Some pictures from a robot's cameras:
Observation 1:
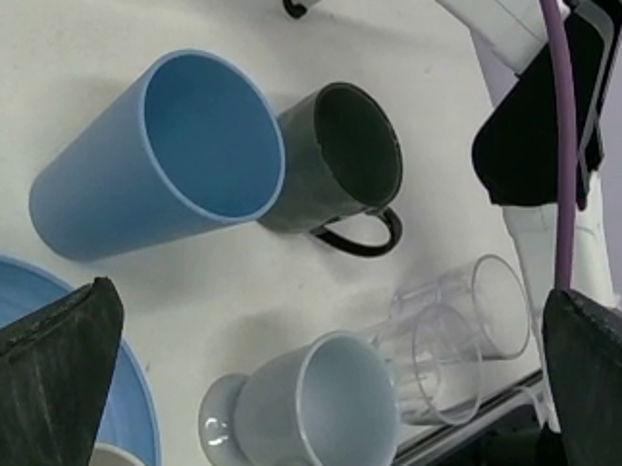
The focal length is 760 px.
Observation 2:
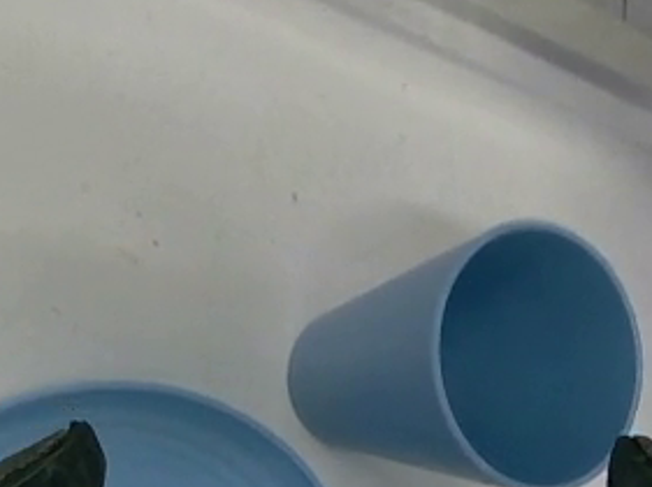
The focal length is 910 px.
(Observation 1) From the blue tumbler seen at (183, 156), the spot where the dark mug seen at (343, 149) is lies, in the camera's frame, 3.4 in to the right, 0.5 in up and 4.4 in forward.
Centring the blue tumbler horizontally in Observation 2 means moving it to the left.
